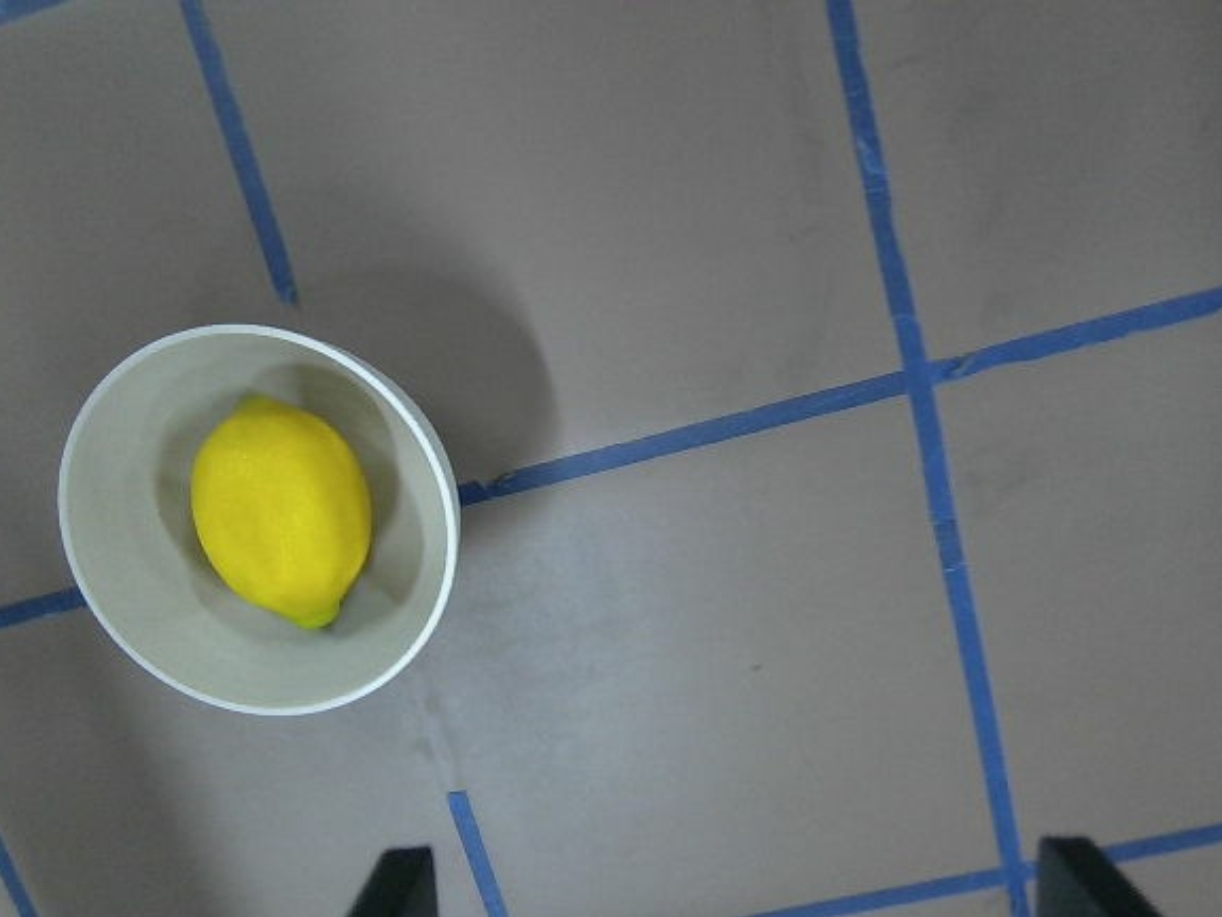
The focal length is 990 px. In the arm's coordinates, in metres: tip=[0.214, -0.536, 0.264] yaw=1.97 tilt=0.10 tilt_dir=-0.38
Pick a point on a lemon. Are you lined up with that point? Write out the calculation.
Lemon: at (278, 482)
Spot straight below the gripper: (729, 529)
Offset right in the picture ≈ -0.170 m
Offset up in the picture ≈ 0.032 m
Picture right, in the arm's axes = (cos(yaw), sin(yaw)) = (cos(1.97), sin(1.97)) = (-0.389, 0.921)
Picture up, in the arm's axes = (-sin(yaw), cos(yaw)) = (-0.921, -0.389)
Move = offset right × picture right + offset up × picture up = -0.170 × (-0.389, 0.921) + 0.032 × (-0.921, -0.389) = (0.037, -0.169) m
Target = tip + move = (0.214, -0.536) + (0.037, -0.169) = (0.251, -0.705) m
Distance to move = √(0.037² + (-0.169)²) = 0.173 m
Lined up (within 0.02 m)? 0.173 ≥ 0.02, so no
